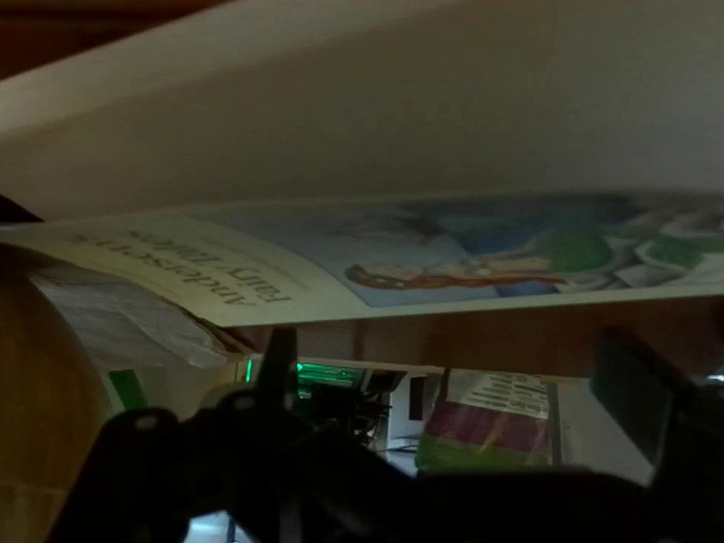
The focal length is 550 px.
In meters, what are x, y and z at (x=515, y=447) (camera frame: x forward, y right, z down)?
(0.458, 0.126, 0.145)

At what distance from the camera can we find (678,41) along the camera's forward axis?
0.09 meters

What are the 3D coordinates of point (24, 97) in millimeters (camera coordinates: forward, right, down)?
(125, -77, -40)

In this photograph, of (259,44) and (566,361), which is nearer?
(259,44)

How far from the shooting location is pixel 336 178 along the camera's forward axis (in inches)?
5.00

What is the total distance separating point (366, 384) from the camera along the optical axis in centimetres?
129.1

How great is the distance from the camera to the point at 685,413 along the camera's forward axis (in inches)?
4.38

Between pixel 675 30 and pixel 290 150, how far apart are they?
72 mm

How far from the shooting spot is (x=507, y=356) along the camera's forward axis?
31.2cm

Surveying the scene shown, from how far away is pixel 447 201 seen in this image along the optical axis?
0.13 m

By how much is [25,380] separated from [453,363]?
9.41 inches

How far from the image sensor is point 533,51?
0.09m

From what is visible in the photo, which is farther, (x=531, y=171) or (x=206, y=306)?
(x=206, y=306)

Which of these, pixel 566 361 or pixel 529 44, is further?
pixel 566 361

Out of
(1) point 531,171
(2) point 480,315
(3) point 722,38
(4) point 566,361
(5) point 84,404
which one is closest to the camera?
(3) point 722,38

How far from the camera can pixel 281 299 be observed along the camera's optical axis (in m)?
0.19

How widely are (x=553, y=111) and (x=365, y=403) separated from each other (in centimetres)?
127.2

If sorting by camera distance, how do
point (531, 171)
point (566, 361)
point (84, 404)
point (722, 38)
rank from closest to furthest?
point (722, 38) → point (531, 171) → point (84, 404) → point (566, 361)

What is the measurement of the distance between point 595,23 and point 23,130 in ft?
0.38

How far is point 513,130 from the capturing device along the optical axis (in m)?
0.11

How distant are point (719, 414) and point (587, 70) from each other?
7.2 cm

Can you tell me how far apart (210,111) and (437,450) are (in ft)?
1.28

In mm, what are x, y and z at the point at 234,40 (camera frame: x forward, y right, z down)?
(98, -23, -41)
